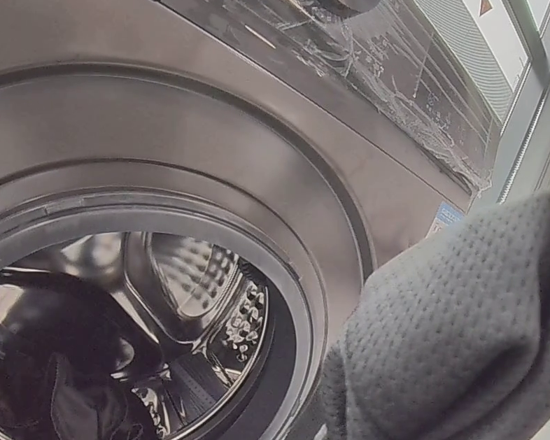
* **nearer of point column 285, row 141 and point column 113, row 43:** point column 113, row 43
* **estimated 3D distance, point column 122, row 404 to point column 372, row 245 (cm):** 36.0
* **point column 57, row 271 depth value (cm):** 46.2
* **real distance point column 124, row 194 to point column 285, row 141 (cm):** 10.7
